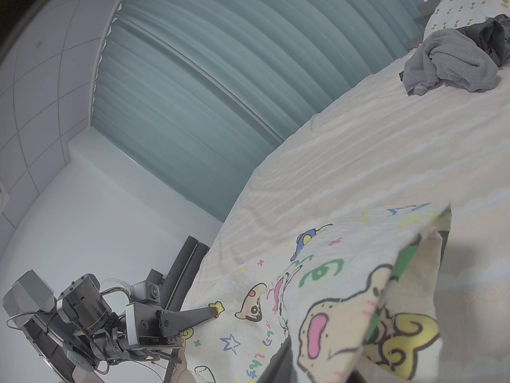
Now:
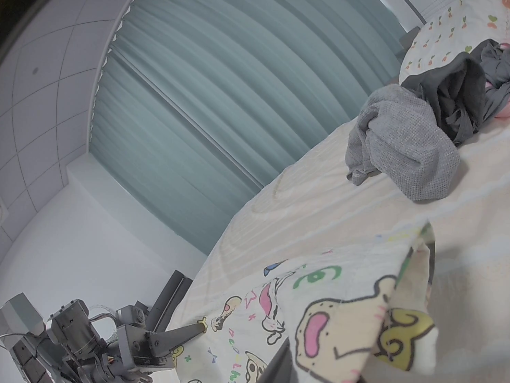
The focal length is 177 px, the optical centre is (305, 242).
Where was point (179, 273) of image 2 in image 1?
[193, 239]
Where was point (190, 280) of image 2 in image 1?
[204, 247]
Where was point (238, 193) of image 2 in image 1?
[256, 151]
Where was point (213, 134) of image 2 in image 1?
[231, 90]
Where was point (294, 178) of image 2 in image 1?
[334, 114]
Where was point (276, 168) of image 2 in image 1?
[297, 121]
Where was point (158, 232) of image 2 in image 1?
[169, 200]
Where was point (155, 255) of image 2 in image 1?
[167, 224]
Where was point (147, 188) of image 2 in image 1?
[157, 155]
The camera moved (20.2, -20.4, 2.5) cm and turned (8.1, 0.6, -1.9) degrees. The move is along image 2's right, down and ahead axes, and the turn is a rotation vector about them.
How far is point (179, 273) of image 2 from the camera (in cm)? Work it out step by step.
Match in image 1: (193, 239)
Lens distortion: too large to triangulate
Depth by eye ≈ 216.8 cm
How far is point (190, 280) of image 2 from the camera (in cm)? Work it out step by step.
Match in image 1: (204, 247)
Lens distortion: too large to triangulate
Depth by eye ≈ 222.2 cm
